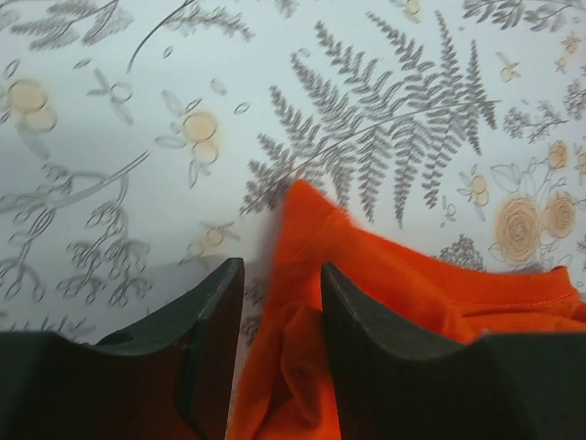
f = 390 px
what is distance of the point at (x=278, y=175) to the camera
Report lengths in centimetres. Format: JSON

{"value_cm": 16.4}

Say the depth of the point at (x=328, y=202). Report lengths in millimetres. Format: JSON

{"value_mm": 165}

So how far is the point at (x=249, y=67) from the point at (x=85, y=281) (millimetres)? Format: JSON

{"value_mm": 104}

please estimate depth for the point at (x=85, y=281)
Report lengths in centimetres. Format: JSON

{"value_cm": 13.4}

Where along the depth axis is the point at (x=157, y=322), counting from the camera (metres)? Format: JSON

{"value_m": 0.083}

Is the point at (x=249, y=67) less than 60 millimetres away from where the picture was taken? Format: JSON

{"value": false}

